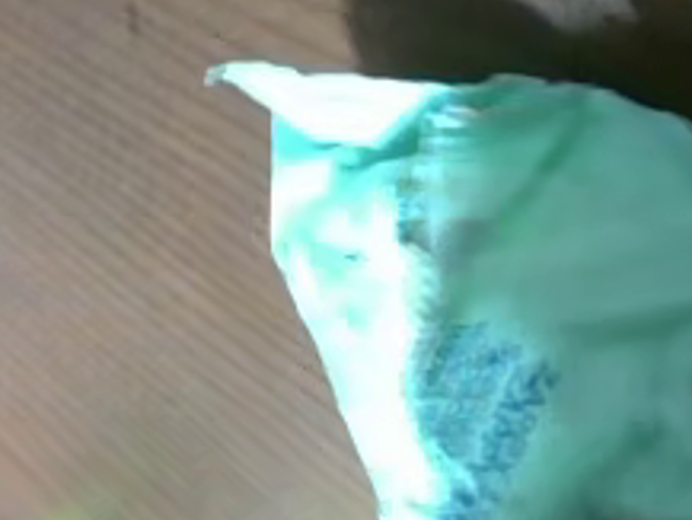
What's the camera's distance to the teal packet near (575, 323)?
Depth: 0.074 meters.

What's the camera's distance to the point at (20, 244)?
Depth: 0.205 meters.

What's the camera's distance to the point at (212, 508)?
Depth: 0.197 meters.

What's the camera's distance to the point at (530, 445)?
Depth: 0.073 meters.

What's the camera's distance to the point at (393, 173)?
Depth: 0.087 meters.

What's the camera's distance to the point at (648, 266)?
Depth: 0.073 meters.

